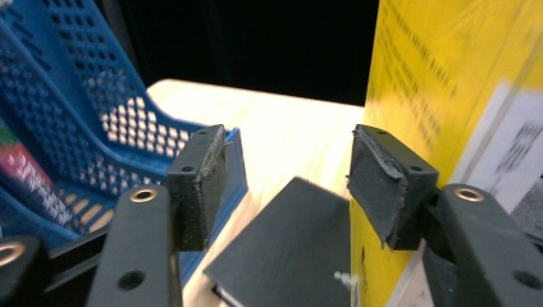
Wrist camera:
From the lens, the surface at column 154, row 24 is about 140.4 cm away.
The surface at column 26, row 30 is at a depth of 31.5 cm.
Looking at the surface at column 450, row 262 and the surface at column 352, row 202, the one further back is the surface at column 352, row 202.
Subtracting the depth of the surface at column 39, row 70 from that of the surface at column 167, row 37 gives 117.7 cm.
Relative to the camera, the surface at column 56, row 62 sits at a depth of 34.8 cm.
